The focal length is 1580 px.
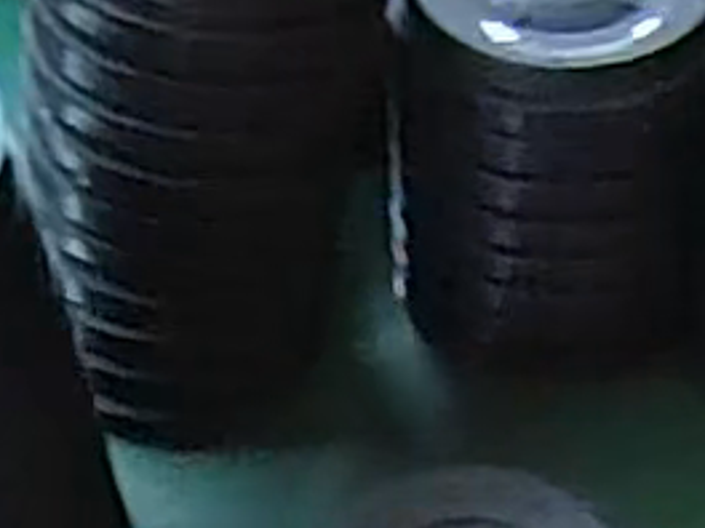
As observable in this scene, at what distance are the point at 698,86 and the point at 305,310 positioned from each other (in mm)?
167

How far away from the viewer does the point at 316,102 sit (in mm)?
589

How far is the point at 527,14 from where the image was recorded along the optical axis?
0.571 metres

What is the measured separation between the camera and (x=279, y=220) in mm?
606

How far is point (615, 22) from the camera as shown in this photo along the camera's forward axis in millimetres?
571

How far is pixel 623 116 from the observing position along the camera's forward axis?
1.962 ft

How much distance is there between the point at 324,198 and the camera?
0.605m

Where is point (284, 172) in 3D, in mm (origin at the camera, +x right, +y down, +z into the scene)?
(-26, -34, 599)

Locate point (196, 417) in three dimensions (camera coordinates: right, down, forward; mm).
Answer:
(-61, 60, 615)

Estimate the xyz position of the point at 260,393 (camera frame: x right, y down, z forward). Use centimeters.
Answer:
(-3.6, 5.1, 61.6)

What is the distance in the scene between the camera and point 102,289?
60.6cm

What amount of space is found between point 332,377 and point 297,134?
3.82 inches

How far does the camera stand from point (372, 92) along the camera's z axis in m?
0.590

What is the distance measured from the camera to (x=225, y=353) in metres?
0.614
